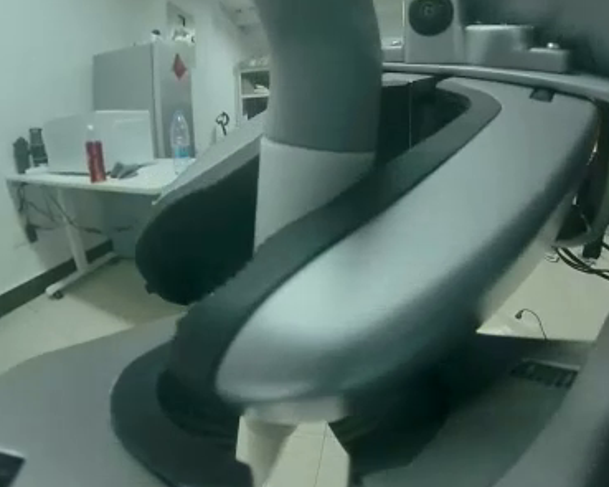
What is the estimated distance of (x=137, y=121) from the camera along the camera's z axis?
2.750 ft

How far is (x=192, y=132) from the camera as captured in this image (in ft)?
5.518

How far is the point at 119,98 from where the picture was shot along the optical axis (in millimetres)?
1140

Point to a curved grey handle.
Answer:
(314, 4)

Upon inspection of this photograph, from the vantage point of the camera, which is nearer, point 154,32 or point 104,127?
point 104,127

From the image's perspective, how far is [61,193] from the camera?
1.094m

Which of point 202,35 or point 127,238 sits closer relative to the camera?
point 127,238

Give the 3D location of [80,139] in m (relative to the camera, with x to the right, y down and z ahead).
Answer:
(-0.898, -0.360, 0.699)

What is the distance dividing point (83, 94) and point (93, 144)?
3.601 feet

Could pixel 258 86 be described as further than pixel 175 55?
Yes

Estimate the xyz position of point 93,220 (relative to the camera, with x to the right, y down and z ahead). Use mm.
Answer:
(-1442, -74, 1380)

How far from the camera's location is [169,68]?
1.201 meters

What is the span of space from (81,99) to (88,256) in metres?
1.097

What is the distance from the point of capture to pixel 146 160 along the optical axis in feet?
3.097

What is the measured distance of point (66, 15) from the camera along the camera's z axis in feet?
2.304

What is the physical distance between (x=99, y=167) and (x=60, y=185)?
27.0 cm

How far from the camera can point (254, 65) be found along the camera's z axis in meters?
3.185

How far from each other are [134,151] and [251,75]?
3449 mm
